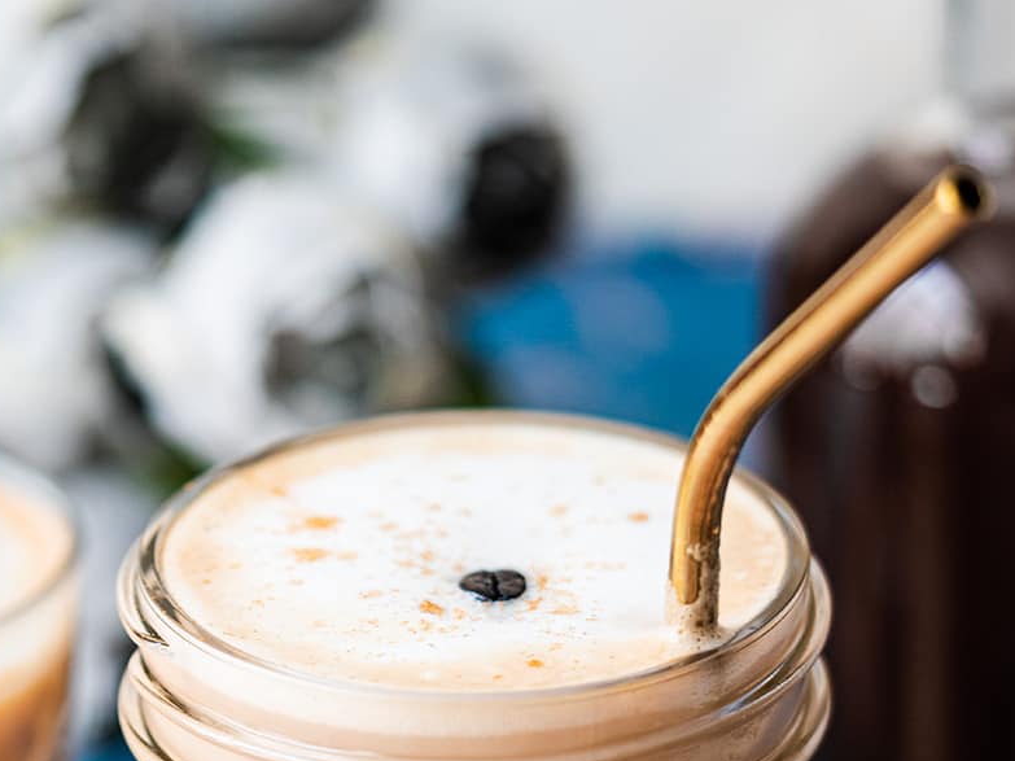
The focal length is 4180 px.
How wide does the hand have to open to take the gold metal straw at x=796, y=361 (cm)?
0.6 centimeters
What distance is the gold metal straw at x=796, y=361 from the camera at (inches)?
19.5 inches
